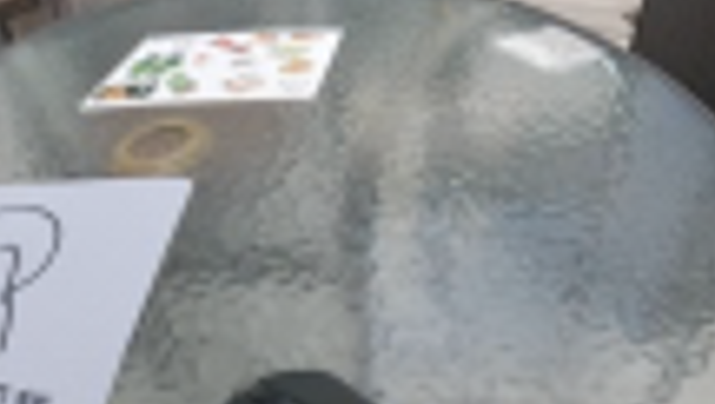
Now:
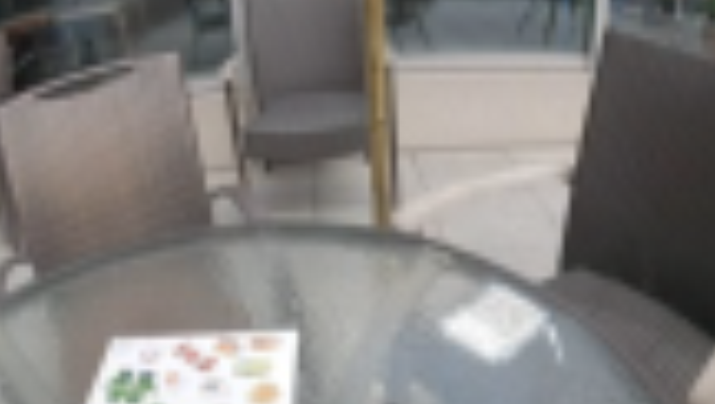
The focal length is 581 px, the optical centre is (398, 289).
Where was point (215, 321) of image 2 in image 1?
[256, 23]
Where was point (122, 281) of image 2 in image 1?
[166, 6]
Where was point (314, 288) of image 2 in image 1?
[363, 15]
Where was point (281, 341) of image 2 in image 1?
[323, 35]
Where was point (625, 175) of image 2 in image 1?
[691, 18]
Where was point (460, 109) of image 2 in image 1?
out of view
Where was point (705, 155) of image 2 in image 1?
out of view
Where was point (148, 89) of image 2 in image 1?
out of view
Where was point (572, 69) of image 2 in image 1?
out of view
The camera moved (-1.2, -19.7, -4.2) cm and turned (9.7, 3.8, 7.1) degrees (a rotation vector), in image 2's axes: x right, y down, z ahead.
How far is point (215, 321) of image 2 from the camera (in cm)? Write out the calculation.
In image 1: (256, 23)
Lens distortion: too large to triangulate
Depth: about 62.6 cm
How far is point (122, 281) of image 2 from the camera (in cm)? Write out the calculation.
In image 1: (166, 6)
Lens distortion: too large to triangulate
Depth: about 69.8 cm
